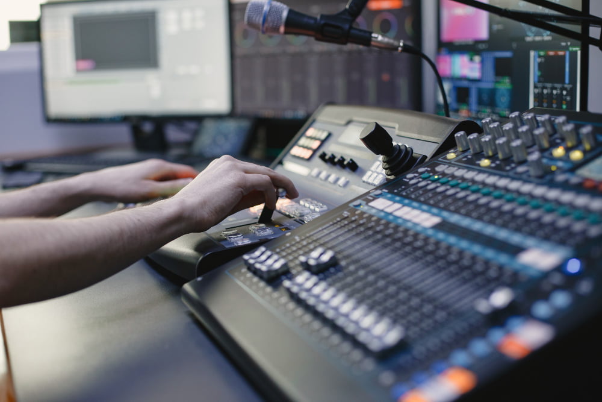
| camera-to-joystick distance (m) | 1.084 |
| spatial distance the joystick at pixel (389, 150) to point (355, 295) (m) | 0.292 |
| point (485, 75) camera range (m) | 1.379 |
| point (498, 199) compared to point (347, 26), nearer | point (498, 199) |
